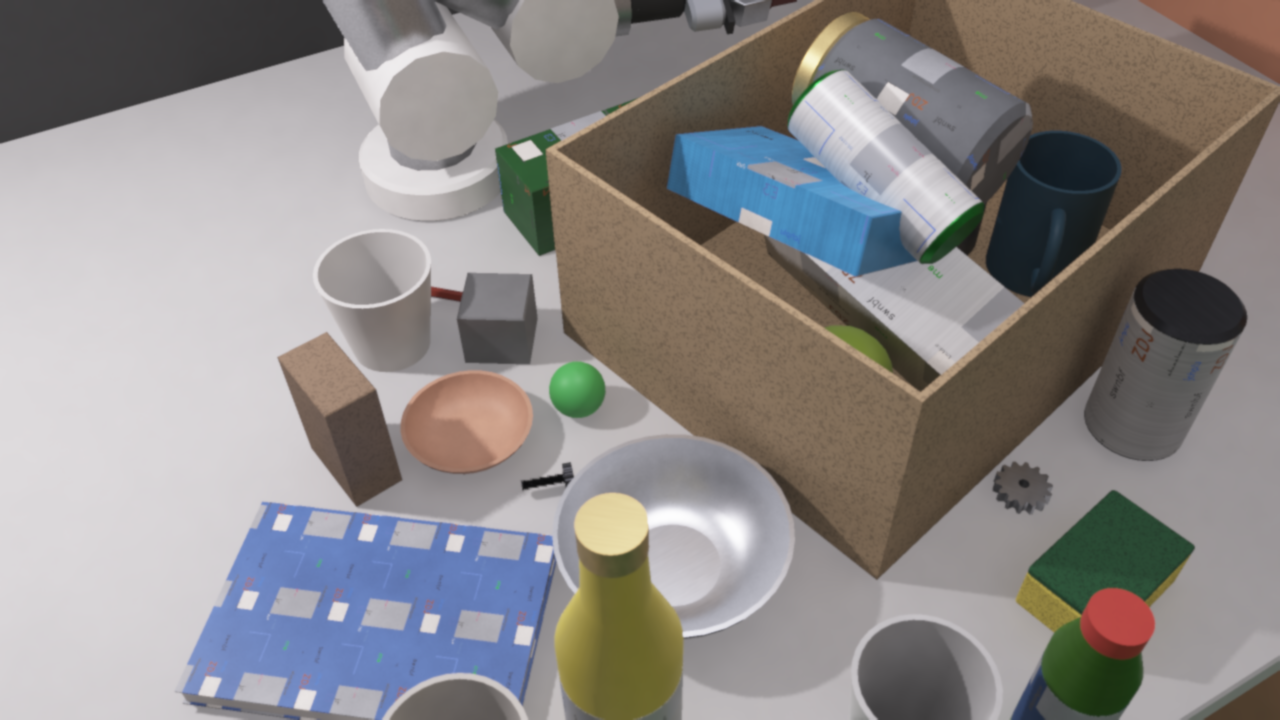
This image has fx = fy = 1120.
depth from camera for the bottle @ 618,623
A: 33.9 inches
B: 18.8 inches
B: 18.8 inches
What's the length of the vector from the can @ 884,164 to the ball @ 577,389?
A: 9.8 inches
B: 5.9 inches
A: 9.8 inches
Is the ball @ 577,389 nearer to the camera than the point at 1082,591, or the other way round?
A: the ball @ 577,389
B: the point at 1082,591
B: the point at 1082,591
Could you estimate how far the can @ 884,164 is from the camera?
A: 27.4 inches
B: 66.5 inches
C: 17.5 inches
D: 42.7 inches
A: 27.4 inches
